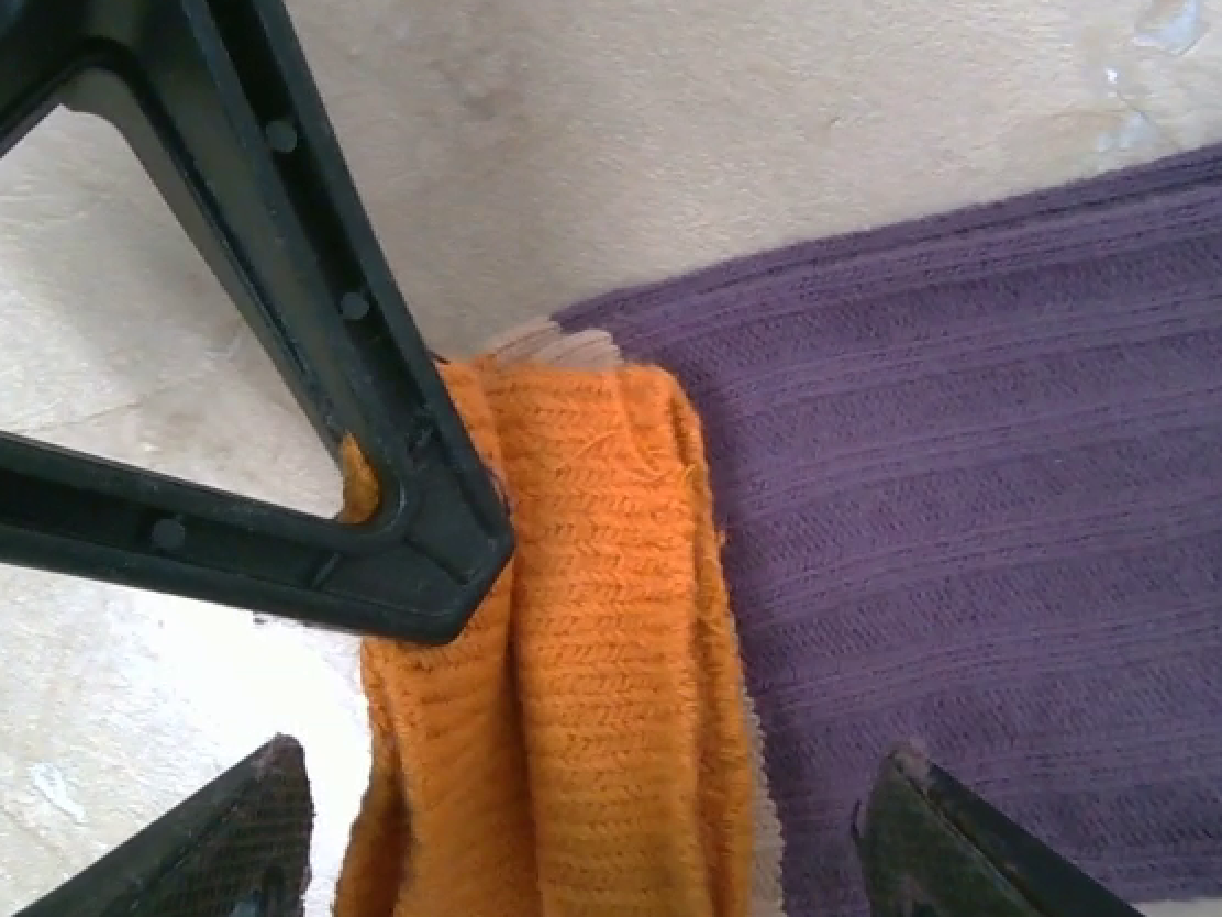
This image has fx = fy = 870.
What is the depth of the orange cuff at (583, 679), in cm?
10.2
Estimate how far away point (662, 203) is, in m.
0.133
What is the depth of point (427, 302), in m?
0.135
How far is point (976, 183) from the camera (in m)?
0.127
